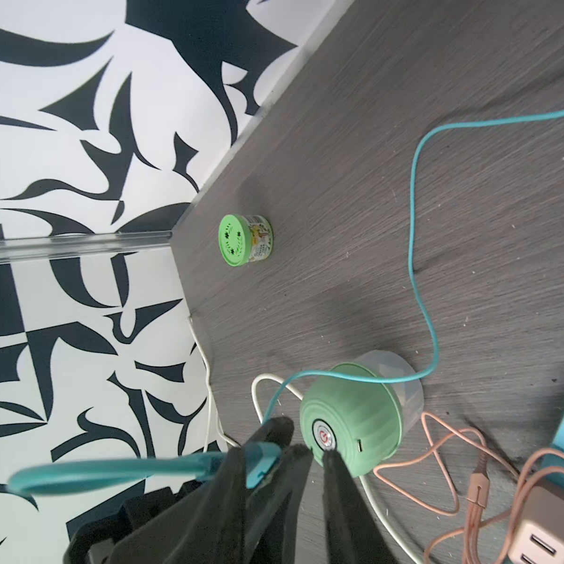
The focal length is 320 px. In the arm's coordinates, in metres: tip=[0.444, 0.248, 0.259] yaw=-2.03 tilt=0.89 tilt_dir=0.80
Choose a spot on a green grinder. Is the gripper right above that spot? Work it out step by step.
Green grinder: at (355, 431)
Spot straight below the gripper: (531, 309)
Error right in the image: about -0.077 m
Error up in the image: about -0.093 m
Image right, in the arm's axes = (cos(yaw), sin(yaw)) = (cos(-2.03), sin(-2.03)) = (-0.443, -0.896)
Image up, in the arm's axes = (-sin(yaw), cos(yaw)) = (0.896, -0.443)
Move = error right * image right + error up * image up = -0.077 * (-0.443, -0.896) + (-0.093) * (0.896, -0.443) = (-0.049, 0.110) m
Target = tip + move = (0.444, 0.248) + (-0.049, 0.110) = (0.395, 0.358) m
Distance to move = sqrt((-0.049)^2 + 0.110^2) = 0.120 m
Lined up (within 0.02 m)? 0.120 >= 0.02, so no
